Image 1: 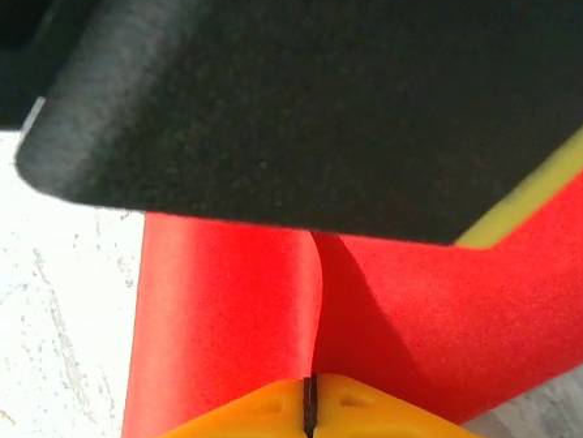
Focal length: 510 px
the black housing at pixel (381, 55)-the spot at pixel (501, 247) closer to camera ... The black housing at pixel (381, 55)
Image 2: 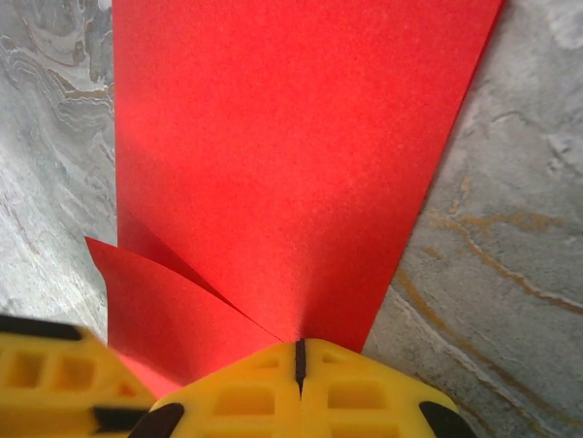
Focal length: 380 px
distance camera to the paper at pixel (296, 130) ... 80 mm
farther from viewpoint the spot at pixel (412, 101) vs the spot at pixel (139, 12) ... The spot at pixel (139, 12)
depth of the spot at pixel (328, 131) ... 76 mm
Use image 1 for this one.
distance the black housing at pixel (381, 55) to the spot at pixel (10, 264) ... 140 mm
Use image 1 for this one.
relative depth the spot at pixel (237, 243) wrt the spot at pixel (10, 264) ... -39 mm
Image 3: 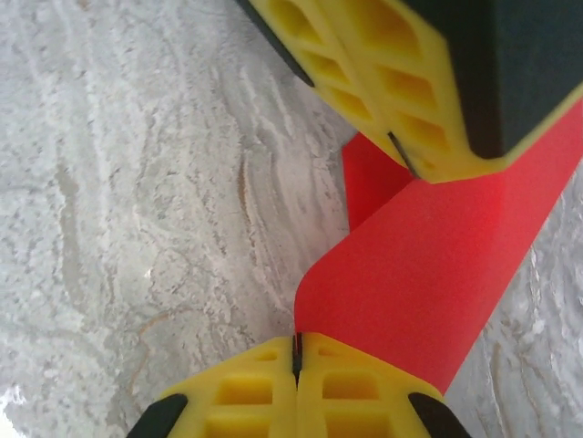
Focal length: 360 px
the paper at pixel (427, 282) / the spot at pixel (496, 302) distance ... 49 mm
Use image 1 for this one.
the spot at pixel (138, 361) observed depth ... 115 mm
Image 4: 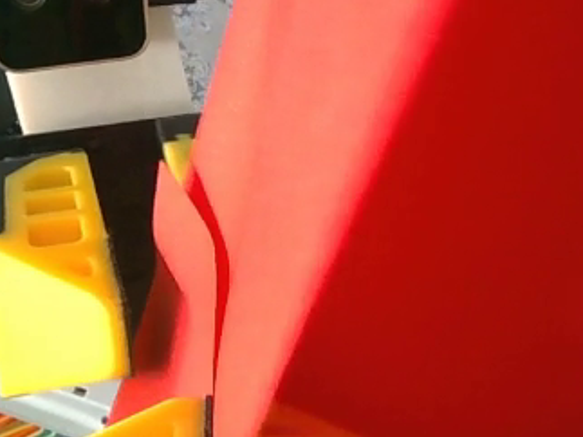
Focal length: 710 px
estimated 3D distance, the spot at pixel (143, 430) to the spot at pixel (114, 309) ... 49 mm
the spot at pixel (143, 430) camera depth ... 80 mm
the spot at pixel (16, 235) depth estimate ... 140 mm
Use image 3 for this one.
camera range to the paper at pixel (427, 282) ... 130 mm
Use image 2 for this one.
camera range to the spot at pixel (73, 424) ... 107 mm
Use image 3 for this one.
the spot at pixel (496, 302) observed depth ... 155 mm
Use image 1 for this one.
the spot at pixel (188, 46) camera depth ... 30 mm
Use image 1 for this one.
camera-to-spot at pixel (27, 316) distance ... 139 mm
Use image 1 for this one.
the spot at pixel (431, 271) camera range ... 85 mm
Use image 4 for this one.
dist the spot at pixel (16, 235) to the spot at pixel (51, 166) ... 32 mm
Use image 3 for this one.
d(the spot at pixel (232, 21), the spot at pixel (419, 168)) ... 105 mm
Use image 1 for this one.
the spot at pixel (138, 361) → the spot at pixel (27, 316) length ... 45 mm
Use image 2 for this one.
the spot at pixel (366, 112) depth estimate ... 70 mm
